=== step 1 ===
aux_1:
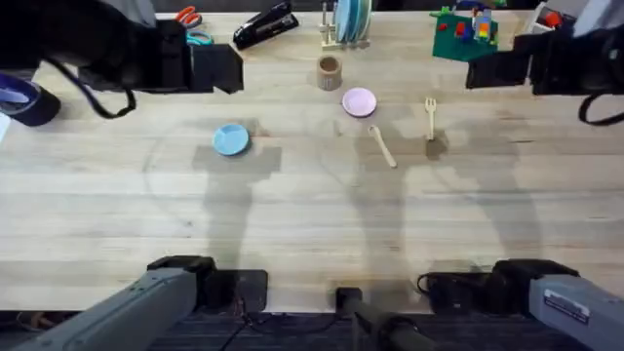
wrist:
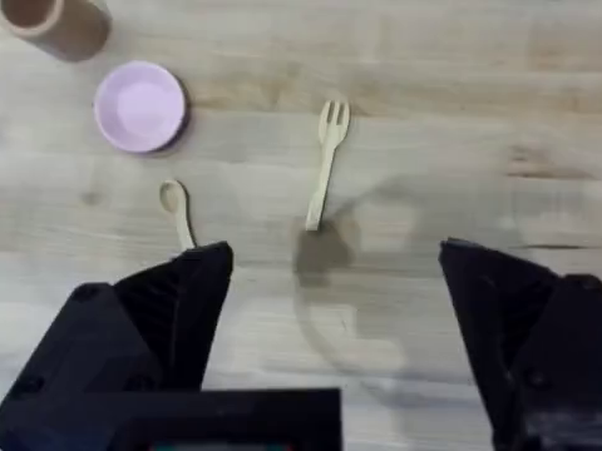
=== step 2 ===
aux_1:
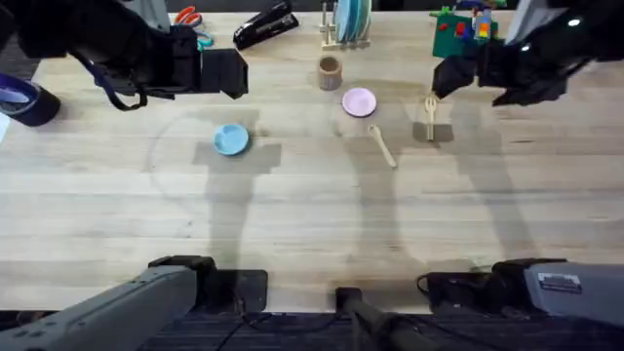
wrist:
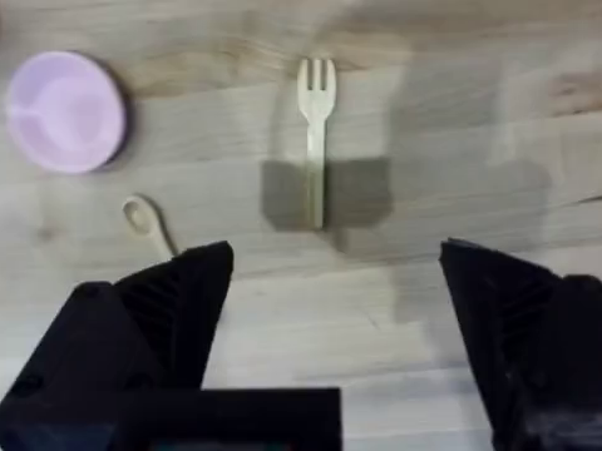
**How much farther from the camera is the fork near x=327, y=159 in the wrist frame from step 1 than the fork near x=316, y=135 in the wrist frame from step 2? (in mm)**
85 mm

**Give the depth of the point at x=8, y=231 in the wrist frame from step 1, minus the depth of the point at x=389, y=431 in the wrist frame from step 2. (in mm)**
68 mm

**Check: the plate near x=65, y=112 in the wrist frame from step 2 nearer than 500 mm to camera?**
Yes

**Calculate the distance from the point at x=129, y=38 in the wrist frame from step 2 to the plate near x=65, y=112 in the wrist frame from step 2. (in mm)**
67 mm

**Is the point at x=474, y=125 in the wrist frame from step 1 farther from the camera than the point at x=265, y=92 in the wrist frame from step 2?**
Yes

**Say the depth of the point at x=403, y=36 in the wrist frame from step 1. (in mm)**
388 mm

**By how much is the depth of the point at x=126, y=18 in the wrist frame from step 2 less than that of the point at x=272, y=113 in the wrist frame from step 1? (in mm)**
94 mm

